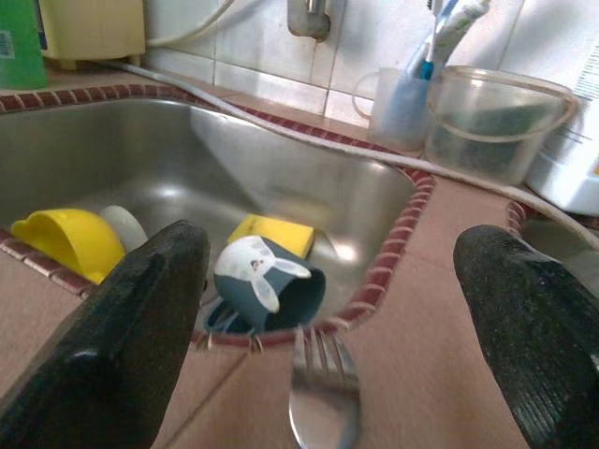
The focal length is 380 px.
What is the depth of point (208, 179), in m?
0.522
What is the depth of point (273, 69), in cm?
52.0
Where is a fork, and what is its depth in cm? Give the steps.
Position in the image: (323, 398)
Edge pixels: (291, 387), (358, 387)
Span in the image = 358 - 291 = 67 px
Actual span ≈ 2.5 cm
Distance = focal length · actual span / span in the image = 380 · 2.5 / 67 = 14.2 cm
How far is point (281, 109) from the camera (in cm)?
50.5
